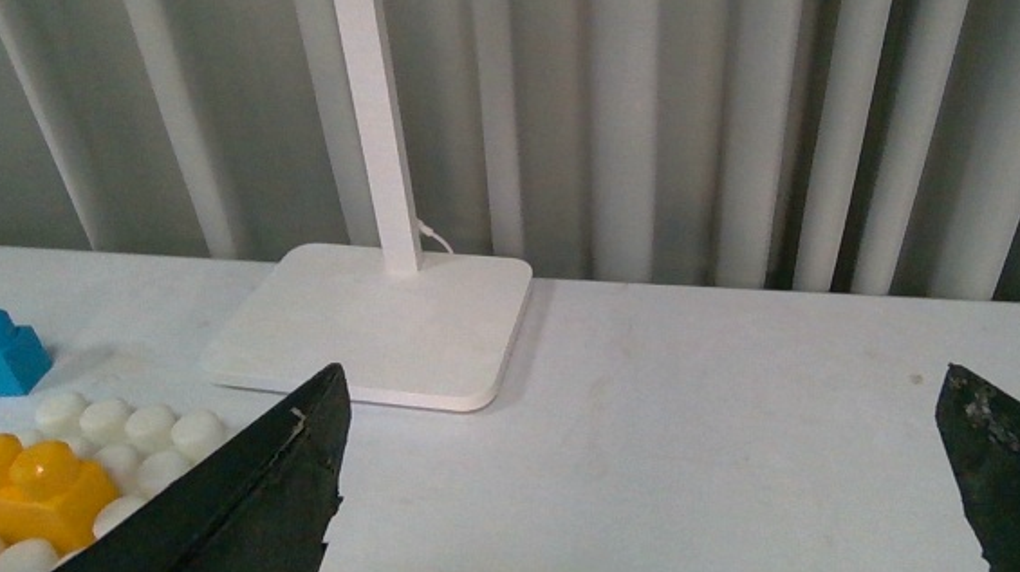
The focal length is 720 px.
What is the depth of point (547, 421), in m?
0.436
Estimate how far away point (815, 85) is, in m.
0.527
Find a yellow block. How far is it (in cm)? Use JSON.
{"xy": [51, 493], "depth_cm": 34.0}
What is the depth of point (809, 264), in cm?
56.2
